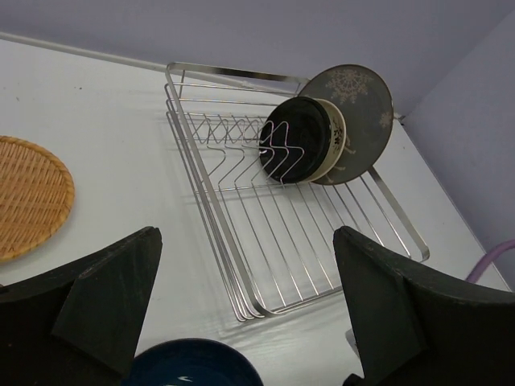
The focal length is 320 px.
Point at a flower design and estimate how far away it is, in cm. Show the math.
Pixel: (348, 84)
Edge pixels: (341, 102), (353, 69)
Apparent size = √((353 - 341)² + (102 - 69)²) = 35 px
Real size ≈ 5.7 cm
Distance from the camera = focal length · real size / apparent size = 320 · 5.7 / 35 = 52.1 cm
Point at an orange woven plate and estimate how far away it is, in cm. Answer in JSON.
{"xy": [36, 182], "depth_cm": 38.9}
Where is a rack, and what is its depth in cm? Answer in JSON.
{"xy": [269, 228], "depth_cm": 51.0}
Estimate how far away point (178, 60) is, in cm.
65.8
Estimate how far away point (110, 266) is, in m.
0.100
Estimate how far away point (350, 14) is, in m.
0.662
